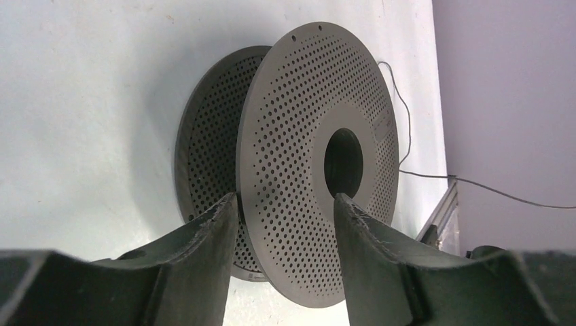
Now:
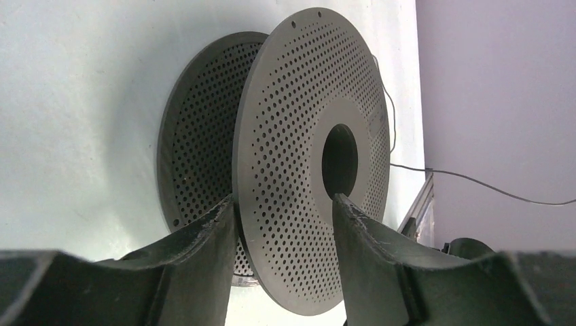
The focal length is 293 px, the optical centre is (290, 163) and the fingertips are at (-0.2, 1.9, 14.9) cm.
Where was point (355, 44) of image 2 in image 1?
[358, 53]
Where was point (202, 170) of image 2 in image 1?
[215, 171]
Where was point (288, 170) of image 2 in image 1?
[289, 169]
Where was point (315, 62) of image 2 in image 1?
[316, 71]
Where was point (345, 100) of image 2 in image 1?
[348, 105]
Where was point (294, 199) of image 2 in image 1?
[295, 196]
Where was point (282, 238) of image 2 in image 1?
[286, 237]
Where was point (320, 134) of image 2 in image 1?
[322, 137]
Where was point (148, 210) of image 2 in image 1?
[166, 205]
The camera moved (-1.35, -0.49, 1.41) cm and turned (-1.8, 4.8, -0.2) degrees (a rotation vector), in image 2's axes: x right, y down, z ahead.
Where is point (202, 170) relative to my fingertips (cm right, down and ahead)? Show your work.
Same point in image 1: (215, 171)
Lens distortion: small
Without the rotation = (215, 171) rotated by (1.8, -4.8, 0.2) degrees = (188, 162)
Shift in x = 188 - 202 = -14 px
Pixels from centre = 188 - 290 = -102 px
Depth = (focal length * move right - pixels from centre * move ahead) / shift = (293 * (-1.35) - (-102) * 1.41) / (-14) = (-395.55 - (-143.82)) / (-14) = -251.73 / (-14) = 18.0 cm
Right of the camera = (x - centre x) * depth / focal length = (202 - 290) * 18.0 / 293 = -5.4 cm
Down from the camera = (y - centre y) * depth / focal length = (170 - 163) * 18.0 / 293 = 0.4 cm
From the fingertips = (right, down, depth) - fingertips = (-5.4, 0.4, 18.0) - (-0.2, 1.9, 14.9) = (-5.2, -1.5, 3.1) cm
Between the fingers? no
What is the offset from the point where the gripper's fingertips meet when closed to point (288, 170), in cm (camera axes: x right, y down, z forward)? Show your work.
Same point in image 1: (289, 169)
Lens distortion: small
Without the rotation = (289, 169) rotated by (1.8, -4.8, 0.2) degrees = (264, 160)
Shift in x = 264 - 288 = -24 px
Pixels from centre = 264 - 290 = -26 px
Depth = (focal length * move right - pixels from centre * move ahead) / shift = (293 * (-1.35) - (-26) * 1.41) / (-24) = (-395.55 - (-36.66)) / (-24) = -358.89 / (-24) = 15.0 cm
Right of the camera = (x - centre x) * depth / focal length = (288 - 290) * 15.0 / 293 = -0.1 cm
Down from the camera = (y - centre y) * depth / focal length = (170 - 163) * 15.0 / 293 = 0.4 cm
From the fingertips = (right, down, depth) - fingertips = (-0.1, 0.4, 15.0) - (-0.2, 1.9, 14.9) = (0.1, -1.5, 0.1) cm
Between the fingers? maybe
